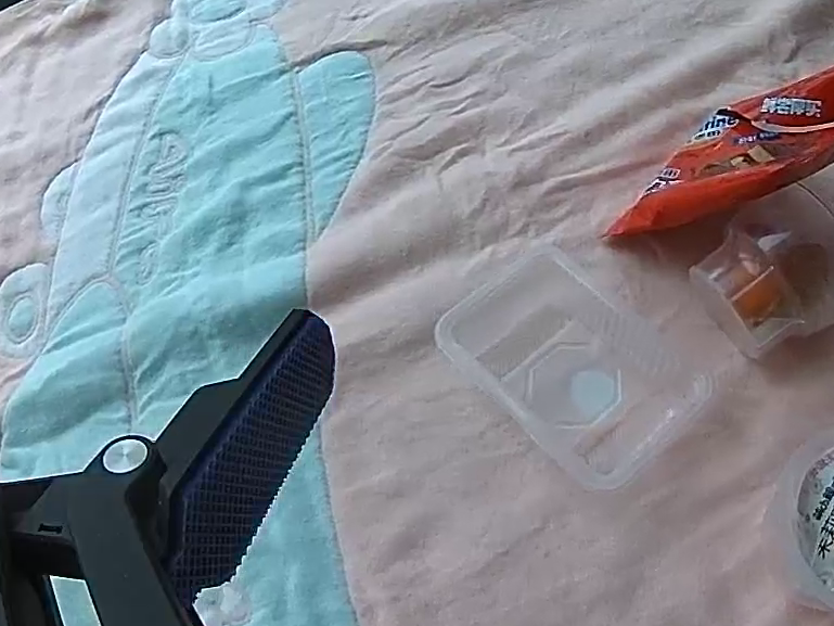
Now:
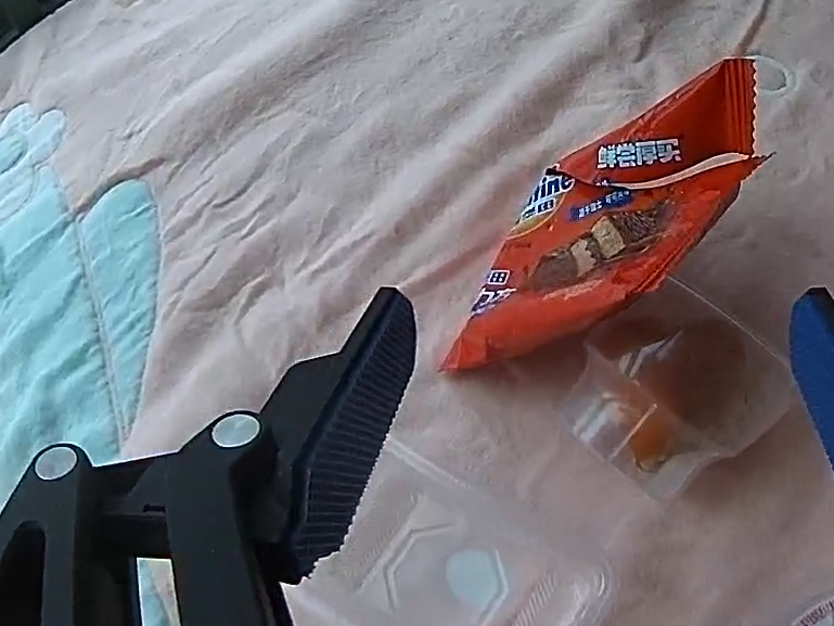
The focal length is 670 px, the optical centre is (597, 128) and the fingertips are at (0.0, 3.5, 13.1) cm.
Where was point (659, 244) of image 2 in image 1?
[800, 161]
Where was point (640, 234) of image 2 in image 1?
[784, 157]
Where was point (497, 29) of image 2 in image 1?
[681, 13]
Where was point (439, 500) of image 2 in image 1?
[585, 324]
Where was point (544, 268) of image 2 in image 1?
[708, 171]
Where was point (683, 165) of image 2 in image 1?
[821, 121]
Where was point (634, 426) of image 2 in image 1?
[754, 281]
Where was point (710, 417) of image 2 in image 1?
[806, 290]
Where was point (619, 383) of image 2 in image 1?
[752, 249]
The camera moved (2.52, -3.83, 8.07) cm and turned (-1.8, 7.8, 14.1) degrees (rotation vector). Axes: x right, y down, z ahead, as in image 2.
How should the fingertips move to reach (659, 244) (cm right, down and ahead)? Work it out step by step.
Match in image 1: (800, 161)
Lens distortion: small
Without the rotation = (800, 161) rotated by (1.8, -7.8, -14.1) degrees = (704, 102)
Disparity in y = 102 - 244 = -142 px
Pixels from centre = 102 - 128 = -26 px
Depth = (focal length * move down - pixels from centre * move ahead) / disparity = (670 * (-3.83) - (-26) * 8.07) / (-142) = (-2566.1 - (-209.82)) / (-142) = -2356.28 / (-142) = 16.6 cm
Right of the camera = (x - centre x) * depth / focal length = (659 - 597) * 16.6 / 670 = 1.5 cm
Down from the camera = (y - centre y) * depth / focal length = (244 - 128) * 16.6 / 670 = 2.9 cm
Offset = (right, down, depth) - fingertips = (1.5, 2.9, 16.6) - (0.0, 3.5, 13.1) = (1.5, -0.6, 3.5) cm
Would the fingertips close on that exact spot? no
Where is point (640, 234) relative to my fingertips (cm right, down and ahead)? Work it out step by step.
Match in image 1: (784, 157)
Lens distortion: small
Without the rotation = (784, 157) rotated by (1.8, -7.8, -14.1) degrees = (688, 101)
Disparity in y = 101 - 234 = -133 px
Pixels from centre = 101 - 128 = -27 px
Depth = (focal length * move down - pixels from centre * move ahead) / disparity = (670 * (-3.83) - (-27) * 8.07) / (-133) = (-2566.1 - (-217.89)) / (-133) = -2348.21 / (-133) = 17.7 cm
Right of the camera = (x - centre x) * depth / focal length = (640 - 597) * 17.7 / 670 = 1.1 cm
Down from the camera = (y - centre y) * depth / focal length = (234 - 128) * 17.7 / 670 = 2.8 cm
Offset = (right, down, depth) - fingertips = (1.1, 2.8, 17.7) - (0.0, 3.5, 13.1) = (1.1, -0.7, 4.6) cm
Would the fingertips close on that exact spot? no
